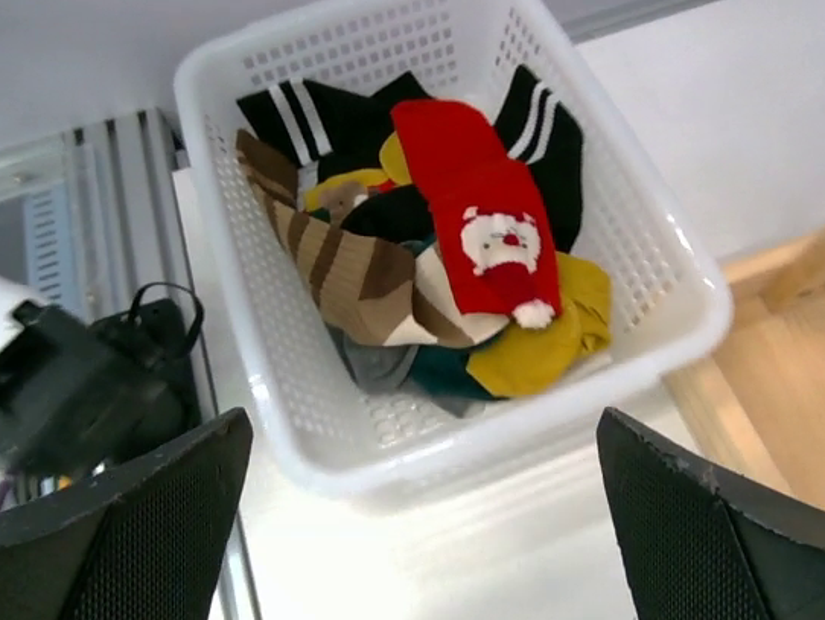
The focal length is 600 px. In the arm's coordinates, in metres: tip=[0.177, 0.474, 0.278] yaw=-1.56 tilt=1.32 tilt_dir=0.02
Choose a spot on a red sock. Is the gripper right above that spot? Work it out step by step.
Red sock: pixel (483, 195)
Spot straight below the gripper: (448, 544)
Offset right in the image ≈ 0.027 m
Offset up in the image ≈ 0.199 m
Image right, in the arm's axes = (cos(yaw), sin(yaw)) = (cos(-1.56), sin(-1.56)) = (0.011, -1.000)
Image up, in the arm's axes = (-sin(yaw), cos(yaw)) = (1.000, 0.011)
Move = offset right × image right + offset up × image up = 0.027 × (0.011, -1.000) + 0.199 × (1.000, 0.011) = (0.199, -0.025) m
Target = tip + move = (0.177, 0.474) + (0.199, -0.025) = (0.376, 0.449) m
Length of the move = √(0.199² + (-0.025)²) = 0.201 m
Lined up (within 0.02 m)? 0.201 ≥ 0.02, so no
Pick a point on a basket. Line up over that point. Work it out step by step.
Basket: pixel (458, 28)
Spot straight below the gripper: (448, 544)
Offset right in the image ≈ 0.015 m
Offset up in the image ≈ 0.380 m
Image right, in the arm's axes = (cos(yaw), sin(yaw)) = (cos(-1.56), sin(-1.56)) = (0.011, -1.000)
Image up, in the arm's axes = (-sin(yaw), cos(yaw)) = (1.000, 0.011)
Move = offset right × image right + offset up × image up = 0.015 × (0.011, -1.000) + 0.380 × (1.000, 0.011) = (0.380, -0.011) m
Target = tip + move = (0.177, 0.474) + (0.380, -0.011) = (0.557, 0.463) m
Length of the move = √(0.380² + (-0.011)²) = 0.380 m
Already lined up (within 0.02 m)? 0.380 ≥ 0.02, so no
